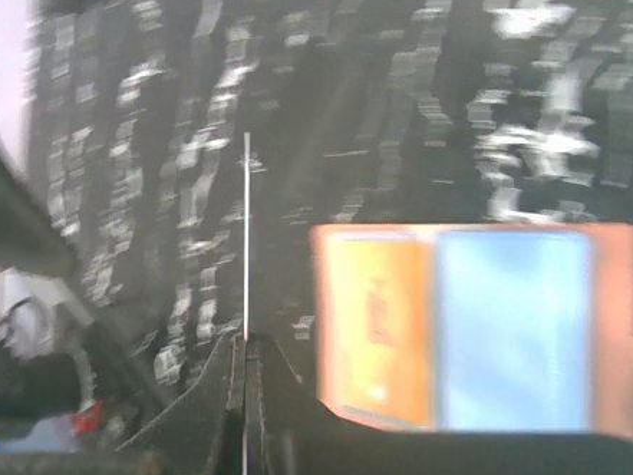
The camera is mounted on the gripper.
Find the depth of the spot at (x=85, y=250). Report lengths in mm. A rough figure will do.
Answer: The camera is 592 millimeters from the spot at (x=85, y=250).
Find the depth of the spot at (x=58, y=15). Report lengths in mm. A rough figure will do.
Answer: The camera is 606 millimeters from the spot at (x=58, y=15).
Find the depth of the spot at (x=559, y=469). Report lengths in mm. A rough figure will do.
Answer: The camera is 33 millimeters from the spot at (x=559, y=469).
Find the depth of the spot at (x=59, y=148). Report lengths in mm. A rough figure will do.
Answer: The camera is 626 millimeters from the spot at (x=59, y=148).
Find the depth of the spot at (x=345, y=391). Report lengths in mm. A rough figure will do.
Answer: The camera is 323 millimeters from the spot at (x=345, y=391).
